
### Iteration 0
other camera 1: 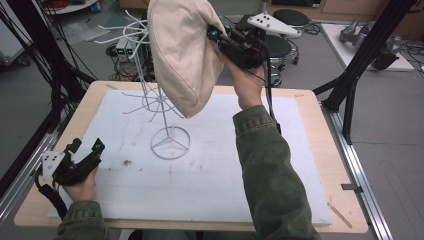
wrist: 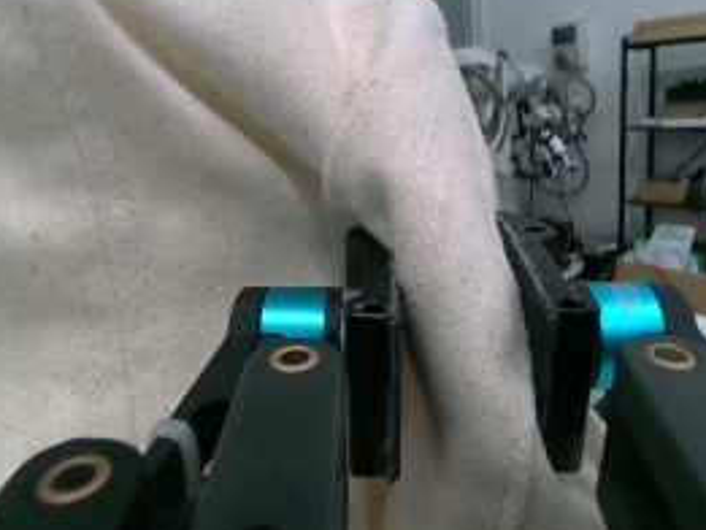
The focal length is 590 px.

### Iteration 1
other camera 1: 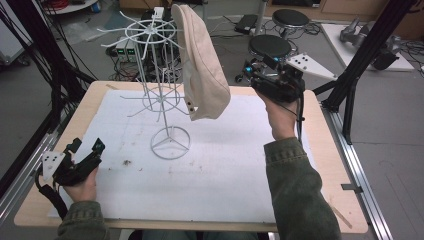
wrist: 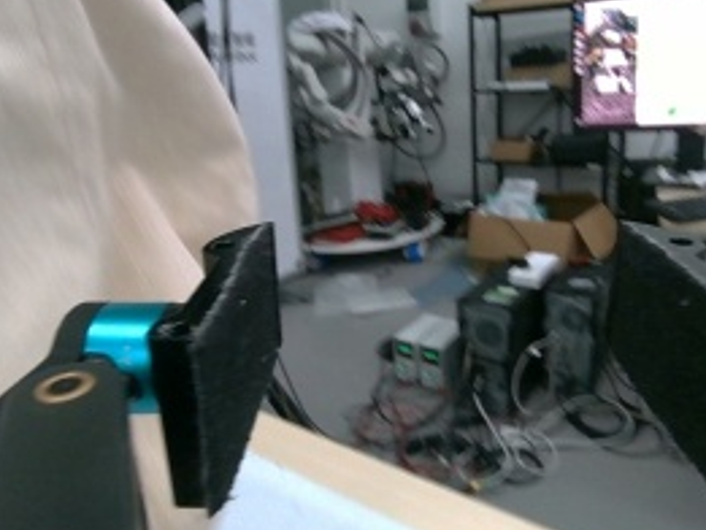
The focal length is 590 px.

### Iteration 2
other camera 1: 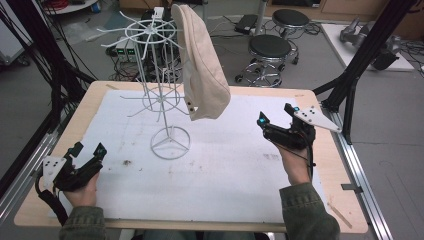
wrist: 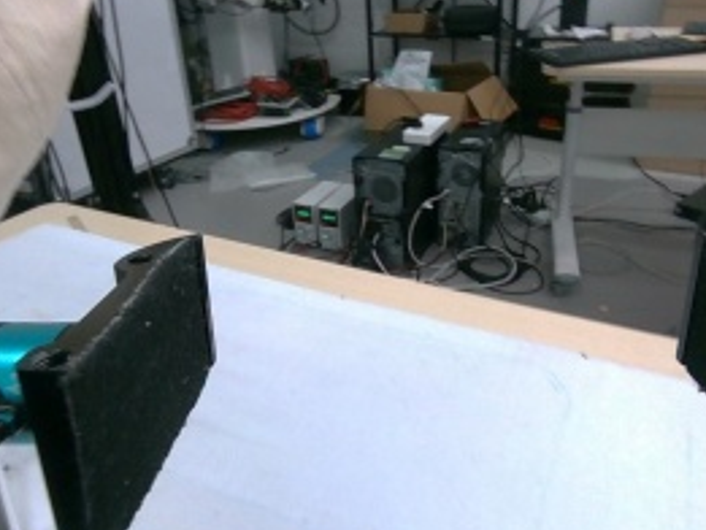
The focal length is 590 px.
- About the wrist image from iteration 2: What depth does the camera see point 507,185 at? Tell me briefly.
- Close to 2.26 m.
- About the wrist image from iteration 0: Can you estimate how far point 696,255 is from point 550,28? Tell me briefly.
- Straight line: 1.53 m.
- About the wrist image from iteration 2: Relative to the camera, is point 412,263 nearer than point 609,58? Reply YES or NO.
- NO.
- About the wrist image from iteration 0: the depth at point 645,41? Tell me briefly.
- Roughly 2.69 m.
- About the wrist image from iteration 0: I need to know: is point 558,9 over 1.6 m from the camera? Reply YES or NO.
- YES.
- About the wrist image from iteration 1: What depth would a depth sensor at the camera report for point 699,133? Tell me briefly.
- I'd estimate 1.48 m.
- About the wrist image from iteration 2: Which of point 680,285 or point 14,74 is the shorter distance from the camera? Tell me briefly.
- That's point 14,74.
